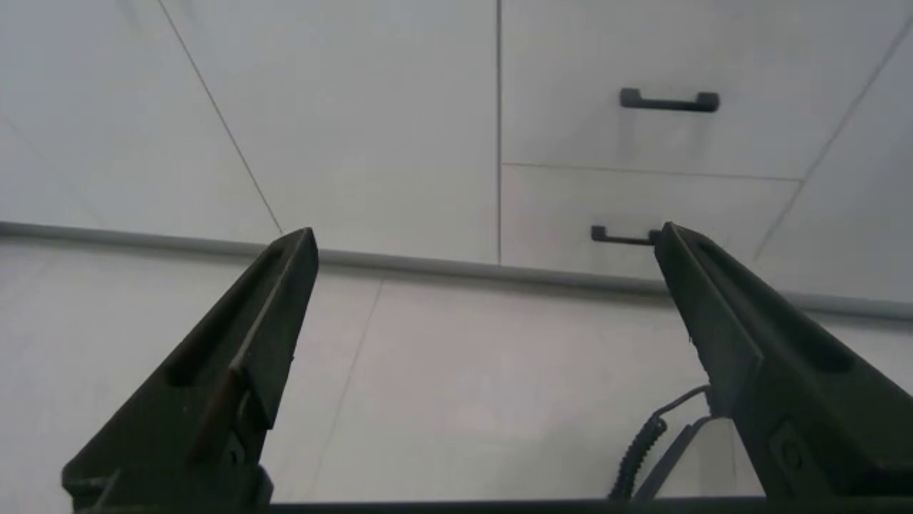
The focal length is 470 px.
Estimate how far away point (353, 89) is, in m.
0.57
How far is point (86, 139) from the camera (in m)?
0.71
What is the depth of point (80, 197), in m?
0.82
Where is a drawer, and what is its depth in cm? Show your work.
Position in the image: (785, 56)
Opposite edges: (502, 89), (862, 89)
Size in the image = 862 - 502 = 360 px
Real size: about 37.1 cm
Distance = focal length * real size / size in the image = 470 * 37.1 / 360 = 48.4 cm
